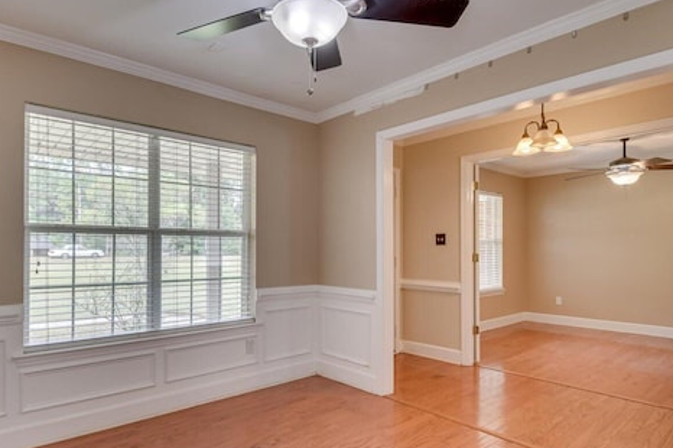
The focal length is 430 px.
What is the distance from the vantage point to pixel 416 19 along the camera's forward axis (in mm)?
1898

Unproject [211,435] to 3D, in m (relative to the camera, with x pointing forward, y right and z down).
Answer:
(2.97, -0.86, 1.46)

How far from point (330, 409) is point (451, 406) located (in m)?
0.99

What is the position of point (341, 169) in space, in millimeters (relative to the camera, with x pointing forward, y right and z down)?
(4243, 45, -532)

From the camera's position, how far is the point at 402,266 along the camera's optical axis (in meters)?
5.37

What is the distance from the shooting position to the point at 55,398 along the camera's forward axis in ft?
9.27

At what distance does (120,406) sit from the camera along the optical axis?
3103mm

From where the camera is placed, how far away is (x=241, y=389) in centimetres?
377

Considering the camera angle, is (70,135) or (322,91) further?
(322,91)

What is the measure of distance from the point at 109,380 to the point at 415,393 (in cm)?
247

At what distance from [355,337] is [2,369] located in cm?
264

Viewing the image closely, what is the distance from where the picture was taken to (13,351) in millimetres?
2672

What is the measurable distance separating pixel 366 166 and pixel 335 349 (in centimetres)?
177

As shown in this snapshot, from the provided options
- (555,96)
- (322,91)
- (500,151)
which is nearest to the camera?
(555,96)

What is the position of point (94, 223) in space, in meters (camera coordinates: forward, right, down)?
(3.01, -1.71, -0.01)

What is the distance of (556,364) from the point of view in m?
4.81

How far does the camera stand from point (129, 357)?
316cm

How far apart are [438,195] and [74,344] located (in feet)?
12.5

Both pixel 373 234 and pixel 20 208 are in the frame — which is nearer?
pixel 20 208

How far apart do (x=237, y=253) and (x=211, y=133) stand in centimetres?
107

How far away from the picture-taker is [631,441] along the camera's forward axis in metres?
2.93

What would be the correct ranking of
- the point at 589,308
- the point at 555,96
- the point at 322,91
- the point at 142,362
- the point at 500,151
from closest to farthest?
the point at 555,96, the point at 142,362, the point at 322,91, the point at 500,151, the point at 589,308

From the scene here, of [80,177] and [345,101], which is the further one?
[345,101]
